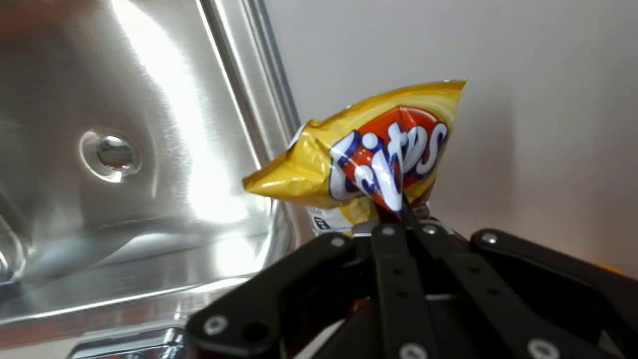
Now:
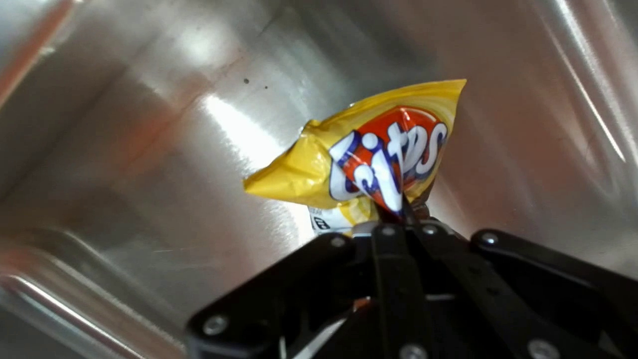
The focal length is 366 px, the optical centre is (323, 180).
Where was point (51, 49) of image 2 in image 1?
out of view
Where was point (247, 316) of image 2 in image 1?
on the gripper
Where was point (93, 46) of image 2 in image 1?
out of view
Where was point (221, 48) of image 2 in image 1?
out of view
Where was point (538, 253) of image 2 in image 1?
on the gripper
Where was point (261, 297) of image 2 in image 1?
on the gripper
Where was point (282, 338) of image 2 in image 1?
on the gripper
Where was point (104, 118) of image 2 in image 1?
out of view
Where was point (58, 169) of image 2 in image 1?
out of view
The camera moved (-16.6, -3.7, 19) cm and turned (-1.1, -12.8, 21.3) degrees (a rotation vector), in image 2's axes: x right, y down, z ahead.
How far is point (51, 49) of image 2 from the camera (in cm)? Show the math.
Same point in image 1: out of view, so can't triangulate
Depth by eye ≈ 19.1 cm
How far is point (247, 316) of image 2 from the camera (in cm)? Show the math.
Same point in image 1: it moves with the camera, so can't triangulate
Depth by eye ≈ 8.9 cm
